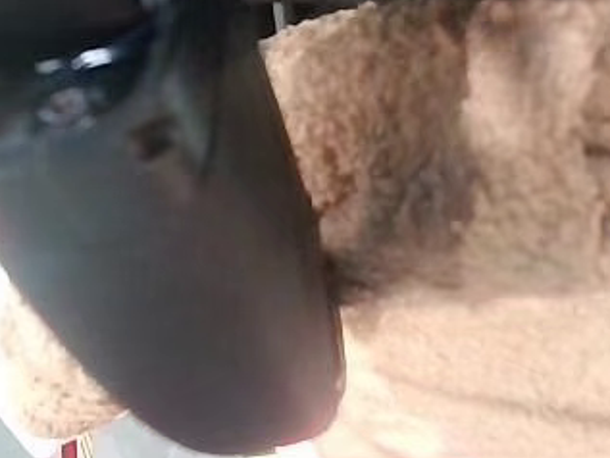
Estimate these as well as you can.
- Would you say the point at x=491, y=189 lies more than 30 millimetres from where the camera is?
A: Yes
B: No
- A: Yes
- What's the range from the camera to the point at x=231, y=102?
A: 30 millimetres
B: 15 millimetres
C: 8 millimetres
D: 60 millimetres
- D: 60 millimetres
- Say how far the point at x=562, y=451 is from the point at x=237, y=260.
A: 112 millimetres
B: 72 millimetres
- B: 72 millimetres
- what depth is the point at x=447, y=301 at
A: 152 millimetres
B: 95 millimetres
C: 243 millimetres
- B: 95 millimetres
